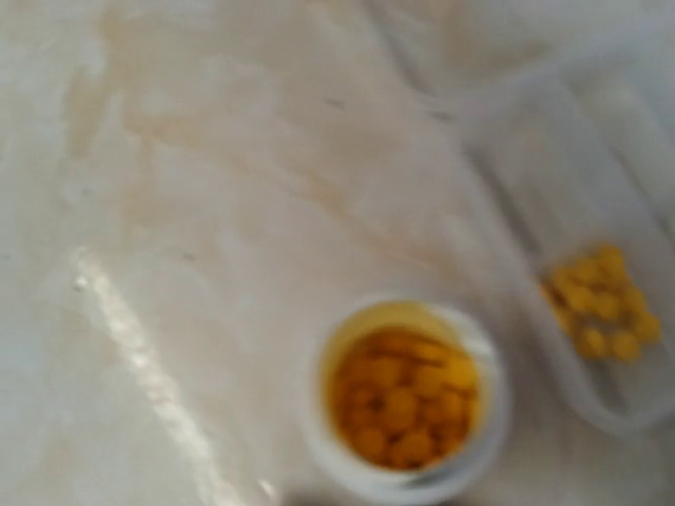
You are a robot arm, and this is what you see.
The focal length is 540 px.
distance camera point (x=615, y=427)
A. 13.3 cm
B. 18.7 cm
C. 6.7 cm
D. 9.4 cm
D
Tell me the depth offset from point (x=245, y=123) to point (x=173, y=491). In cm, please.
-2.0 cm.
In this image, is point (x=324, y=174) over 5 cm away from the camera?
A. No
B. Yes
B
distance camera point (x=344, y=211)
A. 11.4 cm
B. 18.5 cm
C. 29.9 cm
A
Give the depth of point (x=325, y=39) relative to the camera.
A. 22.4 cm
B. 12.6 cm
B
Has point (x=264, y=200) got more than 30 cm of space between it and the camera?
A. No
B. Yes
A
